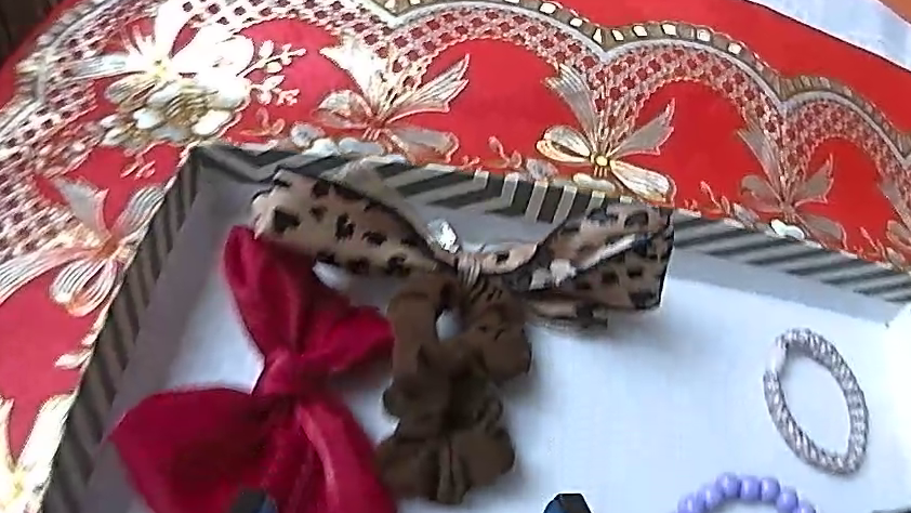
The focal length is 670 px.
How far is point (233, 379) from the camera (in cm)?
21.8
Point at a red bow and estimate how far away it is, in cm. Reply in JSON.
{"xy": [280, 437], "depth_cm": 19.0}
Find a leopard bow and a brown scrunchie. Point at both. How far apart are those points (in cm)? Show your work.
Leopard bow: pixel (605, 257), depth ≈ 21.5 cm
Brown scrunchie: pixel (448, 443), depth ≈ 19.7 cm
Gap in the image plane ≈ 8.0 cm
Depth gap = 21.5 - 19.7 = 1.8 cm
Total distance = sqrt(gap in the image plane^2 + depth gap^2) = sqrt(8.0^2 + 1.8^2) = 8.2 cm
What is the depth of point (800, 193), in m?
0.311
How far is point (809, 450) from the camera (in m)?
0.221
